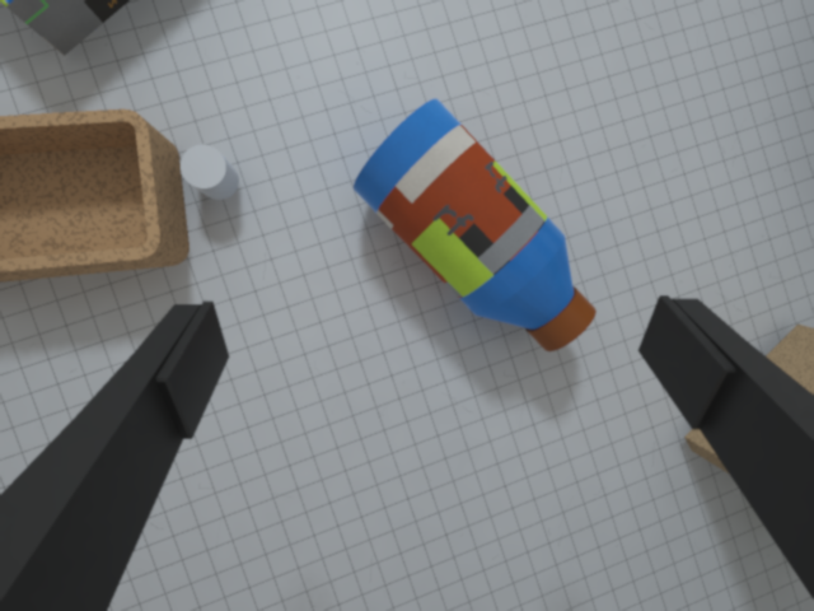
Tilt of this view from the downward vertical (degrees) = 6
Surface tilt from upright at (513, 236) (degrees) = 87
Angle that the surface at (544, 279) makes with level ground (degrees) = 31
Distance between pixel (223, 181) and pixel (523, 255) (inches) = 5.3
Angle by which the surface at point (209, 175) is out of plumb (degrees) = 90
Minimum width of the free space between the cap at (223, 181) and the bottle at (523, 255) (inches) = 2.2
